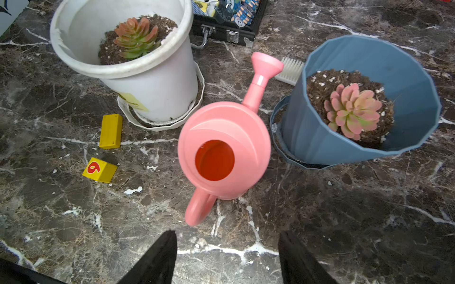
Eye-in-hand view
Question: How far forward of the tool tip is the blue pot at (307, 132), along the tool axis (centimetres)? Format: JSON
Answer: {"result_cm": 10.8}

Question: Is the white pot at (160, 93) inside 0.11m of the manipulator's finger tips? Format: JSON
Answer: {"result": false}

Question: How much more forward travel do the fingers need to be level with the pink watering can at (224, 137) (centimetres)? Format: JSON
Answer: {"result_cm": 7.7}

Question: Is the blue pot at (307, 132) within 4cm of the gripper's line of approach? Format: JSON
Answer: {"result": false}

